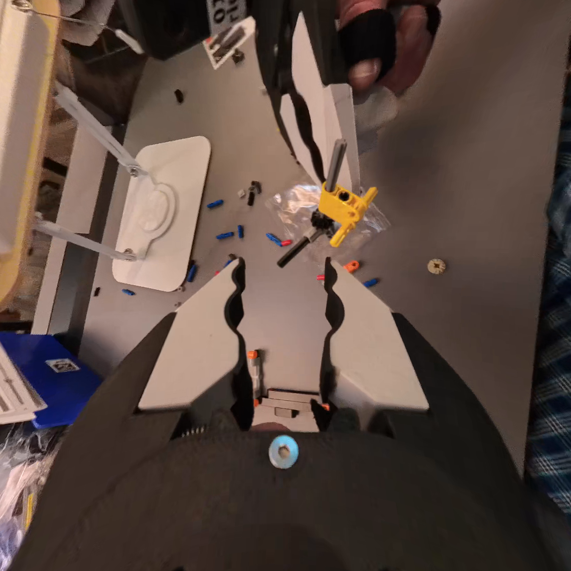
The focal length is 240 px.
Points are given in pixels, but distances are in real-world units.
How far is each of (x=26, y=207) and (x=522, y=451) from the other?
0.42 metres

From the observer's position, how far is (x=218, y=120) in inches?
13.27

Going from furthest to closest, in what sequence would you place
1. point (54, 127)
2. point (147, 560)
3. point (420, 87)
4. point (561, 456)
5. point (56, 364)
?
point (54, 127)
point (56, 364)
point (420, 87)
point (561, 456)
point (147, 560)

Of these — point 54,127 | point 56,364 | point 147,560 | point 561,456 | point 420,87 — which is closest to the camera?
point 147,560

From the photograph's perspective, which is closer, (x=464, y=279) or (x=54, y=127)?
(x=464, y=279)

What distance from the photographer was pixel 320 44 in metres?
0.12

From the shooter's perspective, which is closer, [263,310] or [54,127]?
[263,310]

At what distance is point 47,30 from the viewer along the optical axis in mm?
218

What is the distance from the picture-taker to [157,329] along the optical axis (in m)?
0.08

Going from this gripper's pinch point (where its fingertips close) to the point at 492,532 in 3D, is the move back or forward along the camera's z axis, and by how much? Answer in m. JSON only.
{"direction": "back", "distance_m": 0.112}

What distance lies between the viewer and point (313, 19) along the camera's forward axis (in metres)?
0.12

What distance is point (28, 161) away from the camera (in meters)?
0.20

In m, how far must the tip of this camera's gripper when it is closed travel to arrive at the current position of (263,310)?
0.13

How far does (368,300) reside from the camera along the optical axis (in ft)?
0.32

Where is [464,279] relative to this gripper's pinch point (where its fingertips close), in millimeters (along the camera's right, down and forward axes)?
(146, 10, 44)

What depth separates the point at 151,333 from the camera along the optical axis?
0.271 feet

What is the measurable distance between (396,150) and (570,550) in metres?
0.33

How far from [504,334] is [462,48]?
10.00 inches

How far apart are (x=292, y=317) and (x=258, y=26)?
0.760 feet

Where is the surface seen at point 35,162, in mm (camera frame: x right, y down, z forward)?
(-214, -106, 205)

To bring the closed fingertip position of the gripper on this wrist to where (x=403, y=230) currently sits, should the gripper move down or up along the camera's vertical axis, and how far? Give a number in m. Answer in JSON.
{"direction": "up", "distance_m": 0.034}

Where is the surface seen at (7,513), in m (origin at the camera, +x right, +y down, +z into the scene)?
(-0.313, 0.256, 0.270)

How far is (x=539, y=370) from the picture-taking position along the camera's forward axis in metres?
0.18

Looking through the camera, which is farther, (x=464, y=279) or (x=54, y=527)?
(x=464, y=279)

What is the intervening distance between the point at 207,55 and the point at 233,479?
1.678 feet

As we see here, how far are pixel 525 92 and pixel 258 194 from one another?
25.2cm

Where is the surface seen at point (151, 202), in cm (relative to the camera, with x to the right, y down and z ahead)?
(-20.1, -12.5, 36.0)
